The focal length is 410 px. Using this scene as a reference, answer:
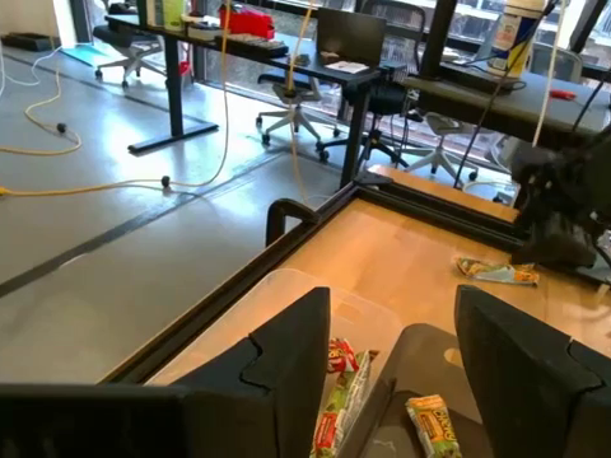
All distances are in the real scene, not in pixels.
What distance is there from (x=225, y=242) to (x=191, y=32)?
3.561 ft

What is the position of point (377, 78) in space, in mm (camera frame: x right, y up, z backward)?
(355, 740, -2000)

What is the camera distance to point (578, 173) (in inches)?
16.01

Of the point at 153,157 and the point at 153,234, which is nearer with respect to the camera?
the point at 153,234

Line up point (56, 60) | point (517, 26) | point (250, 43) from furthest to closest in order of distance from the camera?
point (56, 60) → point (250, 43) → point (517, 26)

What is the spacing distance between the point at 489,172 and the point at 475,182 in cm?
24.1

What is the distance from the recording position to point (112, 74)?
405.7 centimetres

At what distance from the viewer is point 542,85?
1.073m

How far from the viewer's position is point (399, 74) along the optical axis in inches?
87.27

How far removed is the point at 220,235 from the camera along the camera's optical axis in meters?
2.078

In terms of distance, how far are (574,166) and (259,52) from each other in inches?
71.82

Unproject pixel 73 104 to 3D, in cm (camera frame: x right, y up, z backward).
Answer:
(-175.5, 94.3, -328.4)

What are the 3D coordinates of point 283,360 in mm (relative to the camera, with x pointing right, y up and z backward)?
(-4, -22, -68)

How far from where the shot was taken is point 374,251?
60.1cm

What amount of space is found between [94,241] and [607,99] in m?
2.023

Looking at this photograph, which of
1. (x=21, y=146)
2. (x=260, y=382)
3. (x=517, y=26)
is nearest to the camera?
(x=260, y=382)

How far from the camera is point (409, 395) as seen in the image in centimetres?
39.1

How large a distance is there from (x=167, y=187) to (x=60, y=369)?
1244mm

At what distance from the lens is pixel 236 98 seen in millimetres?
3798

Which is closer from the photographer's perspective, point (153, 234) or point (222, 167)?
point (153, 234)

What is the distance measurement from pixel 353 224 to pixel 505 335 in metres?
0.587

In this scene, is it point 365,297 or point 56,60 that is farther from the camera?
point 56,60

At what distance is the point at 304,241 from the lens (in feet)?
1.963
